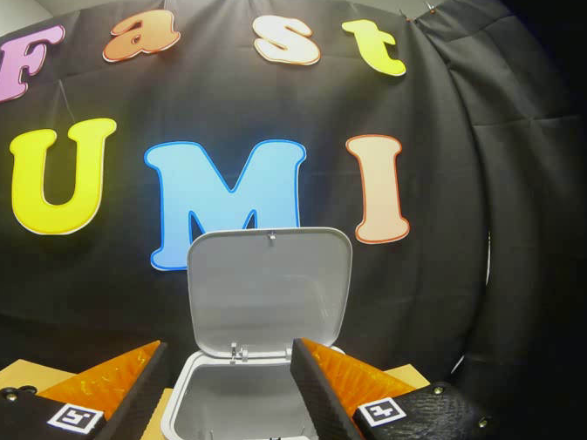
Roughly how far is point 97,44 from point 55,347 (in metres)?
0.977

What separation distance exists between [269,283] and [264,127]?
43.8cm

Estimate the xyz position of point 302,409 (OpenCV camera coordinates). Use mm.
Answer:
(37, 350, 357)

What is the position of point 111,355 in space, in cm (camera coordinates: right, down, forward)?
(-41.6, 37.7, 48.5)

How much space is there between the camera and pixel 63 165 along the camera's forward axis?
464 mm

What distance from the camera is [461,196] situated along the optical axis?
75.4 cm

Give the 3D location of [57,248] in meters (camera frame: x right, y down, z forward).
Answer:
(-0.528, 0.074, 0.458)

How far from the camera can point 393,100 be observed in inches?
28.33

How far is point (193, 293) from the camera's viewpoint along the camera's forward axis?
0.306m

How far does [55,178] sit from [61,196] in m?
0.057

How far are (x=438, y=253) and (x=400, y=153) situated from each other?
33.3 centimetres

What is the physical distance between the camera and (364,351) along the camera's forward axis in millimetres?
669

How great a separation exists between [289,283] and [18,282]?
675 mm

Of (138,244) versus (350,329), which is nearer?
(138,244)

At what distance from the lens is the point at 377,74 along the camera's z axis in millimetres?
714

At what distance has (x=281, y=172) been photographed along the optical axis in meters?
0.612

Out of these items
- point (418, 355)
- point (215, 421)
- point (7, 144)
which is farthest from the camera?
point (418, 355)

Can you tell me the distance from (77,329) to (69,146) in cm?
51.1

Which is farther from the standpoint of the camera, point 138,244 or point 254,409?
point 138,244

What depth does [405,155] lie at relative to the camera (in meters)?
0.712

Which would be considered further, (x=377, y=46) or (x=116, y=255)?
(x=377, y=46)

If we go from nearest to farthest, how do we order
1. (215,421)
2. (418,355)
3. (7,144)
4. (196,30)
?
(215,421) → (7,144) → (196,30) → (418,355)

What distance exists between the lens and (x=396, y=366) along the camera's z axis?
27.54 inches
